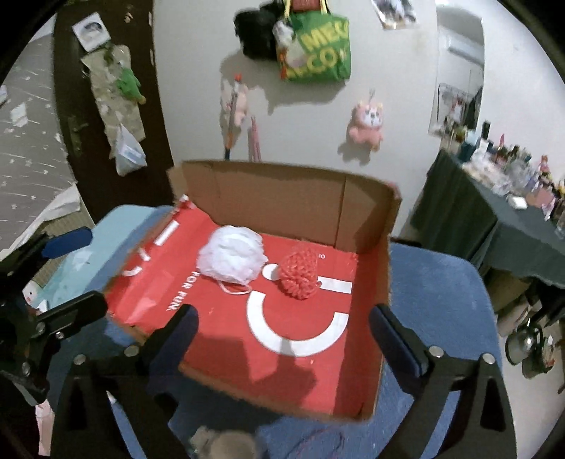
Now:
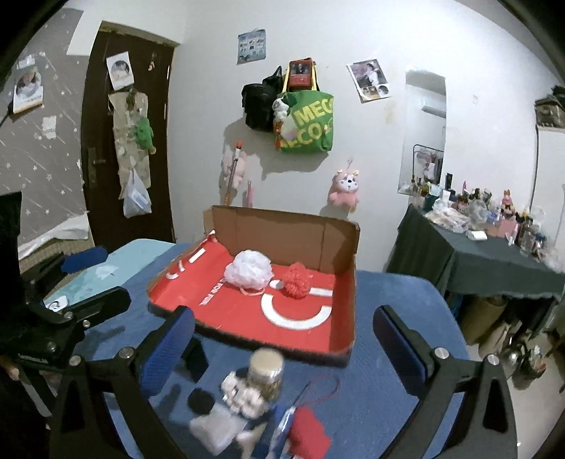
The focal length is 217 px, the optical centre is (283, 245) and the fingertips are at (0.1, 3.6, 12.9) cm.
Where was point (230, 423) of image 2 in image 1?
out of view
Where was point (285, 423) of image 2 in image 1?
out of view
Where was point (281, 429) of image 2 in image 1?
out of view
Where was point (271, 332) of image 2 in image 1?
[257, 361]
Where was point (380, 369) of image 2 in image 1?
[400, 417]
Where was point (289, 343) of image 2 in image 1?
[279, 392]
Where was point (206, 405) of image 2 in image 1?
out of view
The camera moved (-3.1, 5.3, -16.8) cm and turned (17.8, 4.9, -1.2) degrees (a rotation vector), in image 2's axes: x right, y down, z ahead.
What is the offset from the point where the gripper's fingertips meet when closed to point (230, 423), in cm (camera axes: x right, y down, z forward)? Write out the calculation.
Match in image 1: out of view, so can't triangulate
Estimated depth: about 18.9 cm
Right of the camera: about -6.3 cm
Down from the camera: about 21.5 cm
Offset = (right, down, depth) - fingertips = (-6.3, 21.5, 18.9) - (0.1, 3.6, 12.9) = (-6.4, 17.9, 6.0) cm
Between the fingers? no
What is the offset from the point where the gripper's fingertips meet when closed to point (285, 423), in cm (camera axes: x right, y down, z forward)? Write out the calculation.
Match in image 1: out of view, so can't triangulate
Estimated depth: about 18.0 cm
Right of the camera: about 0.3 cm
Down from the camera: about 19.8 cm
Offset = (right, down, depth) - fingertips = (0.3, 19.8, 18.0) - (0.1, 3.6, 12.9) = (0.2, 16.2, 5.1) cm
Between the fingers? no
